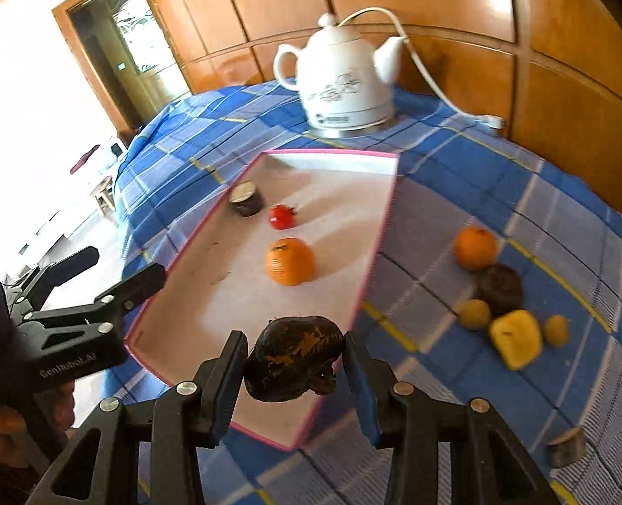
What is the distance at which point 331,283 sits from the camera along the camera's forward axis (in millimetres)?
231

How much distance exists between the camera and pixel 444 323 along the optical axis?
0.624 ft

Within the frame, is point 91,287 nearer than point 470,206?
No

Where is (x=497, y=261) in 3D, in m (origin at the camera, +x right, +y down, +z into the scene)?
(0.179, 0.007, 0.211)

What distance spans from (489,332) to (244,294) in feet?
0.720

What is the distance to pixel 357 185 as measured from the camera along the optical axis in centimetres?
30.3

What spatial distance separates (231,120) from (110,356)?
623 mm

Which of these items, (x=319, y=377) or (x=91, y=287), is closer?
(x=319, y=377)

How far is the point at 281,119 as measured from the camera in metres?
0.477

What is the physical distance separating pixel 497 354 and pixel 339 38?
0.422 metres

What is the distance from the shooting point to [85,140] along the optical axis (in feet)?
5.812

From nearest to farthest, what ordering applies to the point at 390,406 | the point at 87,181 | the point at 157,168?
the point at 390,406
the point at 157,168
the point at 87,181

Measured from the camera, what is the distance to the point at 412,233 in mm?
249

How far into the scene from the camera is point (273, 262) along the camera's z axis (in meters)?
0.219

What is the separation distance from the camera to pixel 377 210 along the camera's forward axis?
271 mm

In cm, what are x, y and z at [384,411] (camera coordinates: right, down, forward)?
(2.3, 4.9, 7.0)

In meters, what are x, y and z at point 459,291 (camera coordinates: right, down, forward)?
(0.128, 0.032, 0.204)

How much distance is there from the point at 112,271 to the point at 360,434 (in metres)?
1.630

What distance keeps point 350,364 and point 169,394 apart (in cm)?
6.9

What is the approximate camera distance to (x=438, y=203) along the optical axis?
265 millimetres

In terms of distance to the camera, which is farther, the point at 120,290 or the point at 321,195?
the point at 321,195

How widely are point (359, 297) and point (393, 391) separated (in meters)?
0.109

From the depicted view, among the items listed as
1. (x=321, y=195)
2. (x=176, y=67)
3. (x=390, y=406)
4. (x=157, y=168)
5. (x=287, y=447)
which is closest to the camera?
(x=390, y=406)
